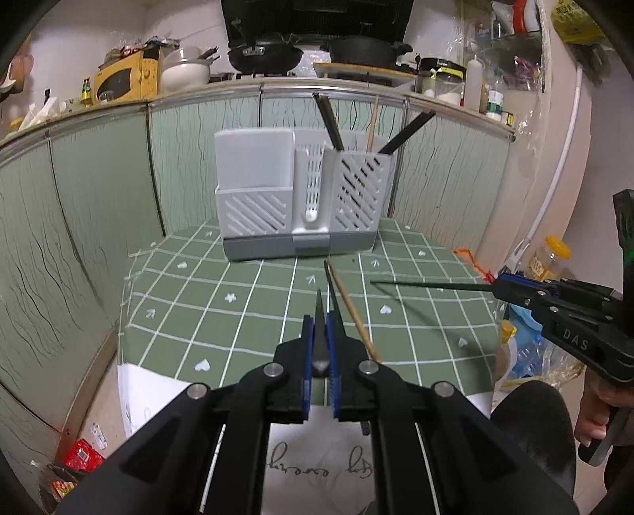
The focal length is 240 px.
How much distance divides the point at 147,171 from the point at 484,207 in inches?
50.84

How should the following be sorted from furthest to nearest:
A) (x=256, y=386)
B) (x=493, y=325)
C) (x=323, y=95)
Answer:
(x=493, y=325), (x=323, y=95), (x=256, y=386)

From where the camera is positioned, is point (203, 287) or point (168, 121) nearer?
point (203, 287)

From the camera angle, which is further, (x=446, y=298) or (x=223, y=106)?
(x=223, y=106)

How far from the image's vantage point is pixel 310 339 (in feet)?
0.32

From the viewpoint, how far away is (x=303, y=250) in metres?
0.36

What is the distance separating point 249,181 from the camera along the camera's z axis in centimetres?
30.7

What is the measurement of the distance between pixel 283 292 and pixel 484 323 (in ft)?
0.93

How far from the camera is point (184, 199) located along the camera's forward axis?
811mm

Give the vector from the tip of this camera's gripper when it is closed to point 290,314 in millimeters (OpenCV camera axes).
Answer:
(-31, 24, 145)

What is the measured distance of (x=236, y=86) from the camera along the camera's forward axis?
22.97 inches

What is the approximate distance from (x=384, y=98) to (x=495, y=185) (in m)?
0.52

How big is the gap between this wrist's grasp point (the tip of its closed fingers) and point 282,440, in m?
0.12

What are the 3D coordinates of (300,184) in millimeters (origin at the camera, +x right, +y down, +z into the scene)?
(-22, -104, 308)

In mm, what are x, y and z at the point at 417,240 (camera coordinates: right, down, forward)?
(198, -45, 451)

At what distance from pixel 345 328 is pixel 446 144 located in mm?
709

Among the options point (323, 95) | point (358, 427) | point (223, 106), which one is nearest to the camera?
point (358, 427)

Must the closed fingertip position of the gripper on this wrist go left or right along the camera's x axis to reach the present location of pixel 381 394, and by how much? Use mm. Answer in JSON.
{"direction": "right", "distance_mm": 19}

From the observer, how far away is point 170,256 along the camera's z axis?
340mm

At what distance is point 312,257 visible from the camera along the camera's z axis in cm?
37.3

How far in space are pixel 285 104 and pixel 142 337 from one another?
2.312ft

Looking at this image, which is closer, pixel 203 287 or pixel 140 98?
pixel 203 287

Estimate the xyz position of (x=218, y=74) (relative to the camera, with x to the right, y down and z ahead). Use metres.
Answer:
(-0.454, -0.869, 0.796)

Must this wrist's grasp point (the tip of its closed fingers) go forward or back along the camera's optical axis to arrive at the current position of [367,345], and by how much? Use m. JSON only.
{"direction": "forward", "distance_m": 0.115}

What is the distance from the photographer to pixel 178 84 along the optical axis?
557 mm

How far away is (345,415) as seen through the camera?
6.3 centimetres

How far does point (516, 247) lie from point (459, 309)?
62.7cm
